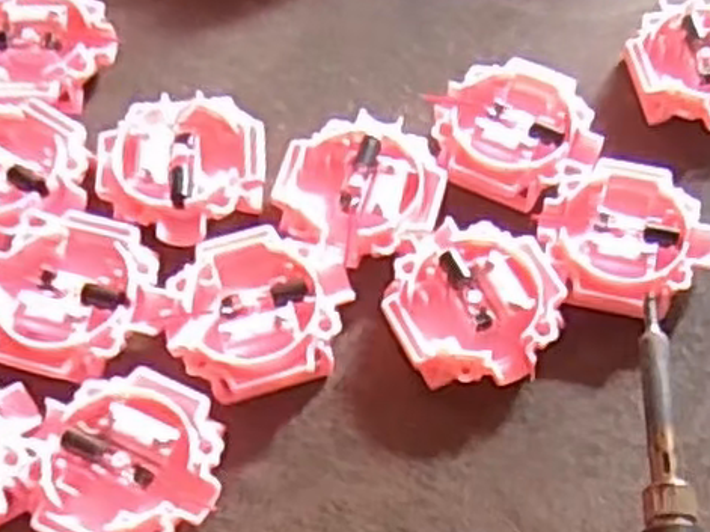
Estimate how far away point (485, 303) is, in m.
0.30
